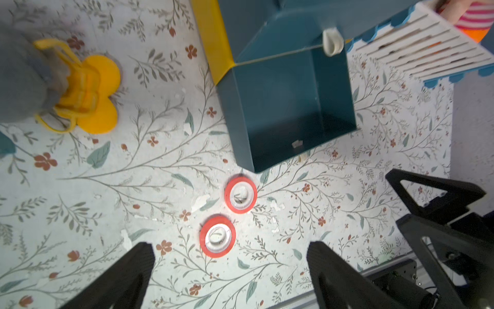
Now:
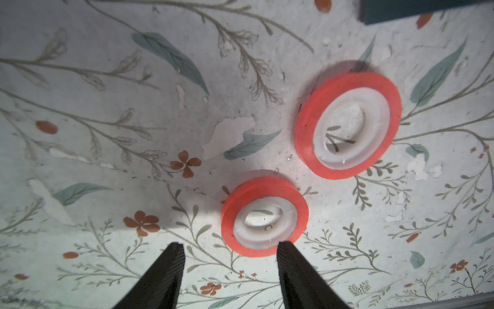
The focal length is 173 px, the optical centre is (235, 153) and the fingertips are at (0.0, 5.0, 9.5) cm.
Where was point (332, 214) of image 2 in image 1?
[247, 232]
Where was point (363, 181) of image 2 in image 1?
[255, 214]
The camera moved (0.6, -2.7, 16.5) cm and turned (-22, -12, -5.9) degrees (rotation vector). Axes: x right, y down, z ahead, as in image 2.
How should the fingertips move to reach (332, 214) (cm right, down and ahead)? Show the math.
Match in image 1: (247, 232)
Lens distortion: small
Without the rotation = (247, 232) rotated by (22, 12, 5.9) degrees = (277, 164)
Disparity in x = 277 - 332 = -55 px
Pixels from centre = 277 - 235 = 42 px
Depth = (focal length * move right - pixels from centre * move ahead) / disparity = (173 * 0.6 - 42 * 16.5) / (-55) = (103.8 - 693) / (-55) = -589.2 / (-55) = 10.7 cm
Right of the camera ~ 6.1 cm
Down from the camera ~ 3.6 cm
From the fingertips = (right, down, depth) - fingertips = (6.1, 3.6, 10.7) - (0.0, 5.0, 9.5) = (6.1, -1.4, 1.2) cm
If I closed now, would that point be between the fingertips? no
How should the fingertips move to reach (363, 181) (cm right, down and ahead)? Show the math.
Match in image 1: (255, 214)
Lens distortion: small
Without the rotation = (255, 214) rotated by (22, 12, 5.9) degrees = (288, 150)
Disparity in x = 288 - 363 = -75 px
Pixels from centre = 288 - 235 = 53 px
Depth = (focal length * move right - pixels from centre * move ahead) / disparity = (173 * 0.6 - 53 * 16.5) / (-75) = (103.8 - 874.5) / (-75) = -770.7 / (-75) = 10.3 cm
Right of the camera = (x - centre x) * depth / focal length = (363 - 235) * 10.3 / 173 = 7.6 cm
Down from the camera = (y - centre y) * depth / focal length = (181 - 153) * 10.3 / 173 = 1.7 cm
From the fingertips = (right, down, depth) - fingertips = (7.6, 1.7, 10.3) - (0.0, 5.0, 9.5) = (7.6, -3.3, 0.8) cm
If I closed now, would that point be between the fingertips? no
